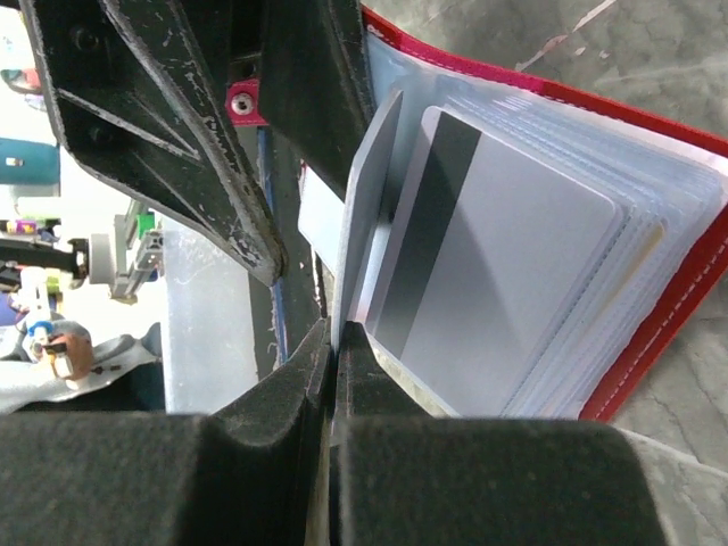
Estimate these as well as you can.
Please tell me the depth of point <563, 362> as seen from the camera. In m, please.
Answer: approximately 0.128 m
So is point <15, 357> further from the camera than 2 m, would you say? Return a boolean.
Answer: false
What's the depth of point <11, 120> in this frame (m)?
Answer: approximately 2.519 m
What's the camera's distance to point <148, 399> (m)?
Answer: approximately 1.120 m
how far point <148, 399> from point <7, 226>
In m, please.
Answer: approximately 1.806 m
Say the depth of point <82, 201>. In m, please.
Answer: approximately 2.451 m
